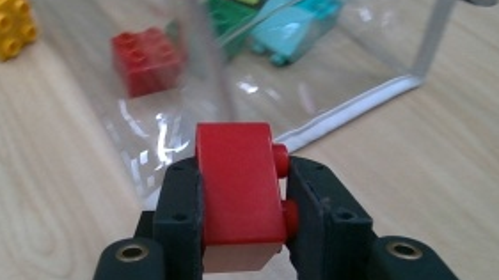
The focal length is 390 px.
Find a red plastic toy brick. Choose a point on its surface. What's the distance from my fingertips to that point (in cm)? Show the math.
Where the fingertips would meet: at (243, 184), depth ≈ 11.2 cm
Red plastic toy brick: at (146, 55), depth ≈ 21.4 cm
Forward = object depth - fingertip depth = 21.4 - 11.2 = 10.2 cm
Right of the fingertips ≈ -4.5 cm
Down from the fingertips ≈ -6.5 cm
Straight-line distance = √(forward² + right² + down²) = √(10.2² + (-4.5)² + (-6.5)²) = 12.9 cm
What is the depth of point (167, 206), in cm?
7.6
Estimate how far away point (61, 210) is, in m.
0.177
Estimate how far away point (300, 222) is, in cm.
8.7
